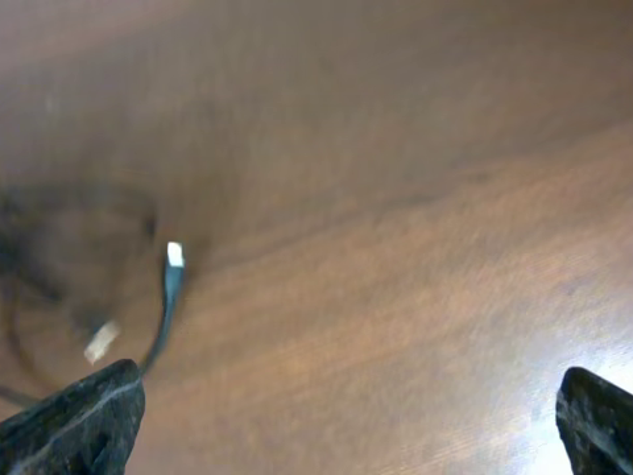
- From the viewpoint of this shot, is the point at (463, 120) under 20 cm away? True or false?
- false
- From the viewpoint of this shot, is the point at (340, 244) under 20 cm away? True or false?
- false
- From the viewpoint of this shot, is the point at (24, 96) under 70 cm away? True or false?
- true
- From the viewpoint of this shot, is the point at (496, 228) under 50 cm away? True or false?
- true
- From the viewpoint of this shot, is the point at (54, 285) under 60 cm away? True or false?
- true
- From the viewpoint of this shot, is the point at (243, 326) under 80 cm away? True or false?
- true
